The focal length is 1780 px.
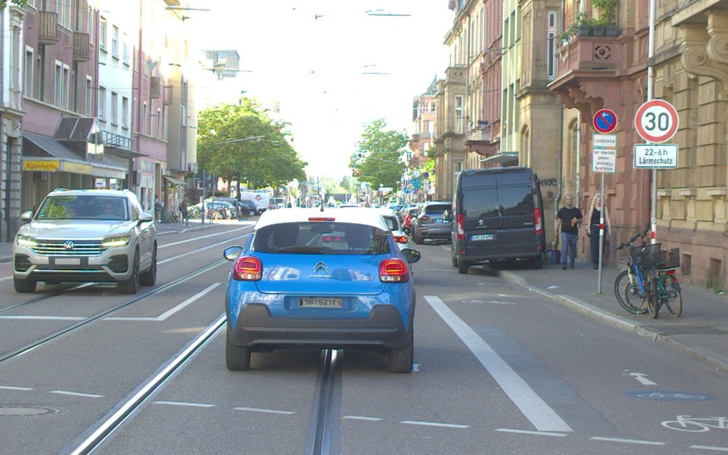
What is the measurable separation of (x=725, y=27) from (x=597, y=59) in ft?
48.7

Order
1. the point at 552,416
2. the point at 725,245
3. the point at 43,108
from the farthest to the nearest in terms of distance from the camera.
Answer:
the point at 43,108
the point at 725,245
the point at 552,416

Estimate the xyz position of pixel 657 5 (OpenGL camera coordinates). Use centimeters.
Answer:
(668, 500, -4048)

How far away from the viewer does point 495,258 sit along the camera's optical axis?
4234 centimetres

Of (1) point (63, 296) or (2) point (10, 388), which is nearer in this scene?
(2) point (10, 388)

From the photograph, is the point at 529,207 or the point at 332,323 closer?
the point at 332,323

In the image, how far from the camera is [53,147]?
6104 cm

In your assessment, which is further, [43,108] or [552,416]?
[43,108]

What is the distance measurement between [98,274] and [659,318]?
9.53 metres

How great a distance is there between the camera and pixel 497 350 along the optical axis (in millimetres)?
18934

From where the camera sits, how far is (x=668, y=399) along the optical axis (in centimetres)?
1454

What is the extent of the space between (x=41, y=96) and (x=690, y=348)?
148ft

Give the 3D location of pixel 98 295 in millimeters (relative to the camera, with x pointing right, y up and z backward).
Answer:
(-4048, -1043, -27144)

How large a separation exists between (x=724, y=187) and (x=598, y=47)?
10.8 metres

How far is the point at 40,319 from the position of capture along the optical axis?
21885 mm

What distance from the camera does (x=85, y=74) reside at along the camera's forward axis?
71863 millimetres

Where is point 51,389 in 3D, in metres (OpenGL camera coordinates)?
(-2.45, -1.26, -13.96)

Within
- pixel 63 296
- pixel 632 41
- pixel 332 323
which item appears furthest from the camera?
pixel 632 41

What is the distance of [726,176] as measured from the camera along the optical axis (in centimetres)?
3221

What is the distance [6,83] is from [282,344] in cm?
4264

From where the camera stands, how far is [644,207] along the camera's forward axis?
136ft

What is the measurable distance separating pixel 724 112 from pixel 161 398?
66.8 ft

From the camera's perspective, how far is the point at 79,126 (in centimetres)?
6929
